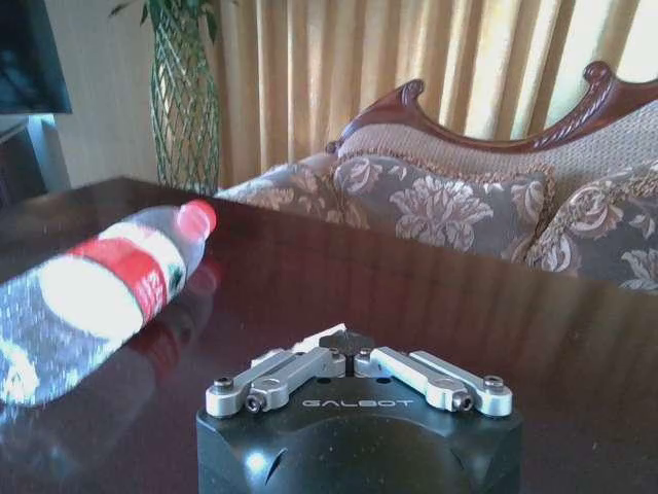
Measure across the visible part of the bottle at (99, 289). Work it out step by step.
Real span ≈ 6.8 cm
Edge pixels: (76, 246), (126, 340)
Span in the image = √((126 - 76)² + (340 - 246)²) = 106 px
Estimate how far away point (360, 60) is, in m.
2.059
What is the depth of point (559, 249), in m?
1.137
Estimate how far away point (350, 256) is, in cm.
37.2
